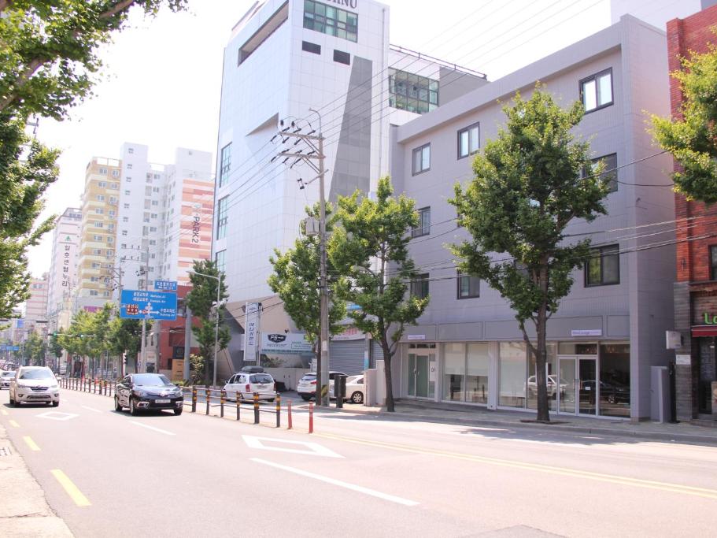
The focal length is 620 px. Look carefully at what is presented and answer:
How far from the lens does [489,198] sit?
2050cm

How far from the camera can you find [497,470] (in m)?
9.60

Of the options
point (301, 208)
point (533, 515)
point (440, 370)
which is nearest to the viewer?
point (533, 515)

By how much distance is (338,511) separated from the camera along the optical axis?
6.86 m

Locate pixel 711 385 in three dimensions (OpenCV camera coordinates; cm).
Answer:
(1103, 364, 1924)

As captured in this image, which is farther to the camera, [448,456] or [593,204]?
[593,204]

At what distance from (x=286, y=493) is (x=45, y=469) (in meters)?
4.82

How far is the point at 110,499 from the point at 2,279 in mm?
26067

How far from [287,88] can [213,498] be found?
51017mm

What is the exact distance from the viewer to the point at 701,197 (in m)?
15.3

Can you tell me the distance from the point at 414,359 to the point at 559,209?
44.7 ft

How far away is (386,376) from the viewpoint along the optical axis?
92.7 feet

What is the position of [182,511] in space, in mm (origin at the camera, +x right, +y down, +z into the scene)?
(-2028, 2787, 7091)

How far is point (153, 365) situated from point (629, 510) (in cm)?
6471

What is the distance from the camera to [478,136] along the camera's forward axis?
28574 millimetres

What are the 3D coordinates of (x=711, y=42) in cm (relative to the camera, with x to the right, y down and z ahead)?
(1177, -755, 2052)

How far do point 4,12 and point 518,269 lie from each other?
60.1 feet

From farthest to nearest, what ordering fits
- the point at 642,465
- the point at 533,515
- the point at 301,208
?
the point at 301,208 → the point at 642,465 → the point at 533,515

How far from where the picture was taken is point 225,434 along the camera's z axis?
1542 centimetres

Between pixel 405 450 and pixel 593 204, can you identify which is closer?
pixel 405 450

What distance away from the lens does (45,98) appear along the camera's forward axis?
927 cm

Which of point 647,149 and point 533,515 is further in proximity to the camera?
point 647,149

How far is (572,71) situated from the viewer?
80.2 feet
